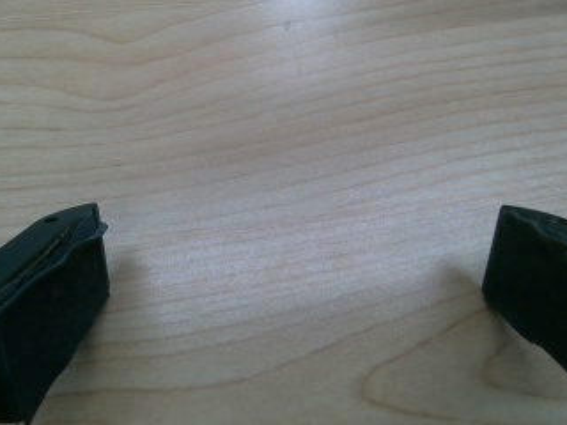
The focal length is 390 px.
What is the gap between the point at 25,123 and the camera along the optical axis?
0.11 m

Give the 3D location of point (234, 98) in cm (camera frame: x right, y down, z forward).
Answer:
(-1.6, -3.7, 12.2)

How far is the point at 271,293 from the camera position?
0.321 feet

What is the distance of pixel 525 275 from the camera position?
0.255 ft

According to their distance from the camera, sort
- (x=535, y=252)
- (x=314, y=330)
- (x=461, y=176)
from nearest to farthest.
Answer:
1. (x=535, y=252)
2. (x=314, y=330)
3. (x=461, y=176)

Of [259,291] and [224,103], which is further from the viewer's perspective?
[224,103]

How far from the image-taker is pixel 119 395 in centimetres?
8.6

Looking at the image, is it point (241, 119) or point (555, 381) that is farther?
point (241, 119)

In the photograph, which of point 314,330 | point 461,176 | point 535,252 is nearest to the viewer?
point 535,252

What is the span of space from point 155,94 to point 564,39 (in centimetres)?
14.1

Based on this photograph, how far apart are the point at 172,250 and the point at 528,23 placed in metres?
0.14

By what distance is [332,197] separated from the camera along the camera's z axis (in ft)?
0.36

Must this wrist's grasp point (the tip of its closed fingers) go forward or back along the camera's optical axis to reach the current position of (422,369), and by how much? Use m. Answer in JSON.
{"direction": "back", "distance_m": 0.019}

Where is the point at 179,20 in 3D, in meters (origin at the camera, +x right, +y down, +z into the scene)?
(-0.037, -0.069, 0.135)

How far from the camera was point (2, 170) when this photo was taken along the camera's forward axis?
0.353ft

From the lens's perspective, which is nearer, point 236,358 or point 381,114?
point 236,358

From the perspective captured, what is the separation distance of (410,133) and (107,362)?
0.10 metres

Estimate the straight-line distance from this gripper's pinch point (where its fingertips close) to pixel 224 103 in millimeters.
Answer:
43

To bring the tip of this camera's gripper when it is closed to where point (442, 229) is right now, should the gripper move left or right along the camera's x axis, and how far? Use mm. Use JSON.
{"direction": "right", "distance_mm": 41}

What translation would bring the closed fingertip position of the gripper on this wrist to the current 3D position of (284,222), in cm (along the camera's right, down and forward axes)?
(-0.1, 0.1, -0.6)

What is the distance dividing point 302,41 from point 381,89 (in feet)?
0.11

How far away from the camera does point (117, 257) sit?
0.10 m

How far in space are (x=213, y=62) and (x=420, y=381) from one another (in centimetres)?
11.1

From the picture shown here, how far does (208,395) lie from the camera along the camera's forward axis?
0.286 feet

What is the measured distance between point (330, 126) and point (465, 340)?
69 mm

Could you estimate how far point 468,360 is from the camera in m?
0.09

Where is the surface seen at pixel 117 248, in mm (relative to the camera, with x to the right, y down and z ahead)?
(-45, 10, 100)
